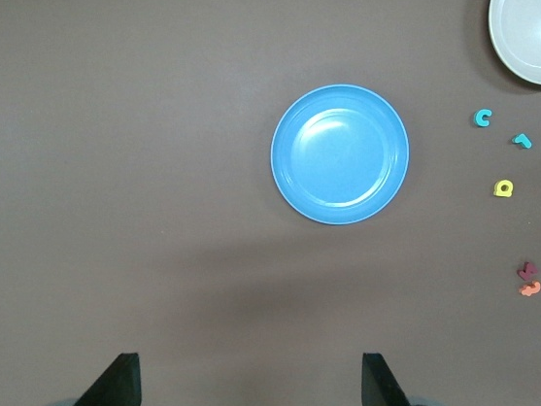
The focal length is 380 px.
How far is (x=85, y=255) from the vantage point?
1.891 feet

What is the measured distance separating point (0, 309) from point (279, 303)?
0.439 m

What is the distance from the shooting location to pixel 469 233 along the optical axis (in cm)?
57.1

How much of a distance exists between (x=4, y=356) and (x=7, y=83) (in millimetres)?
425

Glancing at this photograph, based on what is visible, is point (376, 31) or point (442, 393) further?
point (442, 393)

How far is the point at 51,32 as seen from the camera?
0.539 m

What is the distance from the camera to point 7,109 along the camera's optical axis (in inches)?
21.69

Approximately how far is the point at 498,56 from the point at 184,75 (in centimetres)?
45.3

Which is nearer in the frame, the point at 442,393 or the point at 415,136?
the point at 415,136

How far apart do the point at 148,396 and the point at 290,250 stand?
33.9cm

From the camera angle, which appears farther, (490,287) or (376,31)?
(490,287)

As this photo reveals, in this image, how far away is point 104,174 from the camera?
56.2 cm

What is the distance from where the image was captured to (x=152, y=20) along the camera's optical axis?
1.759ft

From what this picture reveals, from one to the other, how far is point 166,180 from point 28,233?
0.229 meters

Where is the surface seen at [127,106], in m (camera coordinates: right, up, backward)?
(-0.206, 0.139, -0.550)

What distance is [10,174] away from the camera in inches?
22.12

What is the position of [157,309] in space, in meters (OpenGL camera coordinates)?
(-0.177, -0.167, -0.586)

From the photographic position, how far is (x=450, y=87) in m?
0.548

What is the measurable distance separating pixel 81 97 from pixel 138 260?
0.252 m

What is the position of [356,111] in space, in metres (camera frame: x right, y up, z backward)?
(0.123, 0.131, -0.540)

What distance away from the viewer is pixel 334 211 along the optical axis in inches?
21.82
